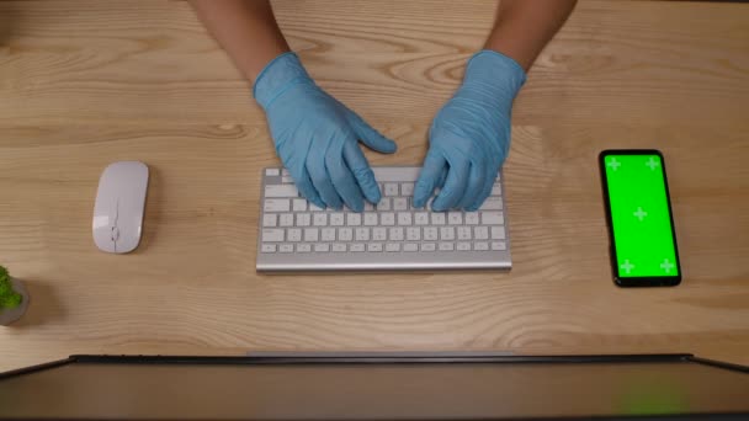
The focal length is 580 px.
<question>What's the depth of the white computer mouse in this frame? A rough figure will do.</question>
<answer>Roughly 0.65 m</answer>
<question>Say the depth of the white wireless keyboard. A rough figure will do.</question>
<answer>Roughly 0.64 m</answer>
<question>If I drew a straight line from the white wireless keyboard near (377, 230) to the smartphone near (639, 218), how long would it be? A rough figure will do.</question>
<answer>Roughly 0.29 m</answer>
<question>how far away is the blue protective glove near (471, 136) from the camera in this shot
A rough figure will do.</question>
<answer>Roughly 0.66 m</answer>
